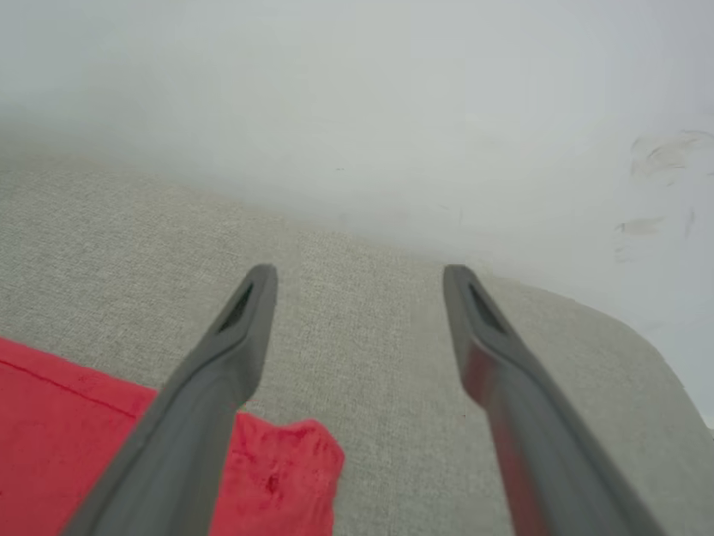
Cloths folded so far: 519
Question: Out of point (x=39, y=273) and point (x=653, y=49), which is closer in?
Answer: Point (x=39, y=273)

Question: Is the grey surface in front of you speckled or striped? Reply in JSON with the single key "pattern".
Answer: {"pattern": "speckled"}

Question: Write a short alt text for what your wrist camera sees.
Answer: Gripper over cloth on a surface

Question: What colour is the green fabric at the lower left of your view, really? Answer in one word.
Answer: Red

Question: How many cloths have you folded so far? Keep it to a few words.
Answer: 519 cloths

